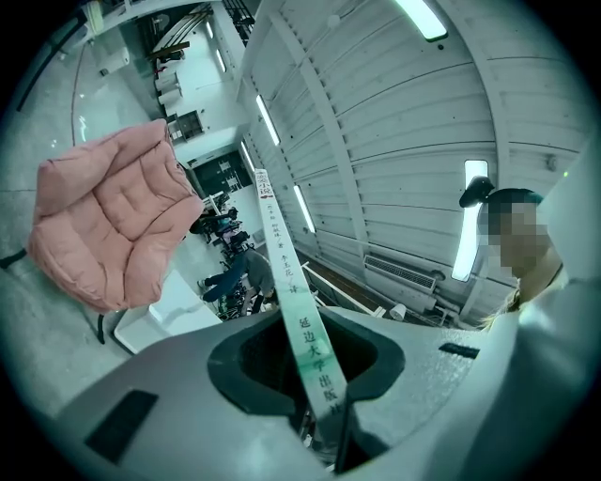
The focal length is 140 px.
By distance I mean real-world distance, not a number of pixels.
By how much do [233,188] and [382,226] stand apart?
4.27 meters

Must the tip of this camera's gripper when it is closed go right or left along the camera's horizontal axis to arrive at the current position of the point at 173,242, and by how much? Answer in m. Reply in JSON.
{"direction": "left", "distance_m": 0.645}

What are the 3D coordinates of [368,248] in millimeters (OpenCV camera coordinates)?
(1216, 145, 2470)

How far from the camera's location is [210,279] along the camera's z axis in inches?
71.33

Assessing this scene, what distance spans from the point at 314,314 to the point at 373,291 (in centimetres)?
288.2

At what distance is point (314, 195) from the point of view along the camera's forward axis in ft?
10.21

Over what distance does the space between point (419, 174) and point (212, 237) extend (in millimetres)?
4860

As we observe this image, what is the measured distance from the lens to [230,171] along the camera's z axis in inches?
161.43

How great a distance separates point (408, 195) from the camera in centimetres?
147.8

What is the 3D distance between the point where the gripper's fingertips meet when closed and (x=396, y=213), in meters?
2.12

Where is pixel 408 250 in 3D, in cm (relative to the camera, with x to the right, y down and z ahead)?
(156.6, 14.4, 180.8)

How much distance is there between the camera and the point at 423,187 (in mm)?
1257

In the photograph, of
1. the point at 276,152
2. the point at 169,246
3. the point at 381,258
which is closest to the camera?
the point at 169,246

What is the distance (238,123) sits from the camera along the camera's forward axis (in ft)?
10.59

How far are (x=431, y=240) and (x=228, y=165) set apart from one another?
5436mm

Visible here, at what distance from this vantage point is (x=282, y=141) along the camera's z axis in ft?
9.63

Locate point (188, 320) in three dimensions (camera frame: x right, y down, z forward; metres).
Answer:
(-0.659, 0.466, 0.632)

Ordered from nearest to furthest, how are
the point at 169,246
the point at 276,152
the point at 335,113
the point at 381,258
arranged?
1. the point at 169,246
2. the point at 335,113
3. the point at 381,258
4. the point at 276,152

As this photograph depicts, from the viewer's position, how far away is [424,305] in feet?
5.18

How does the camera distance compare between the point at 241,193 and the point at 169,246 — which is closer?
the point at 169,246

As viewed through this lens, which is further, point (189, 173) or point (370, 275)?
point (189, 173)

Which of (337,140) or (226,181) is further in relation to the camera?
(226,181)

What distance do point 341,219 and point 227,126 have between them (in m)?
4.05

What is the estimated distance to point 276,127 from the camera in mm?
2778

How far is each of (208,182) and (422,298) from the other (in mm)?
5997

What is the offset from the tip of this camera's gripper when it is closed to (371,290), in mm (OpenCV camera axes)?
(1323, 914, 2396)

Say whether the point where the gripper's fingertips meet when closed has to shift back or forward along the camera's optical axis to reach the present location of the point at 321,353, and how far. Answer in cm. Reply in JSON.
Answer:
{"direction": "back", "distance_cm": 4.2}
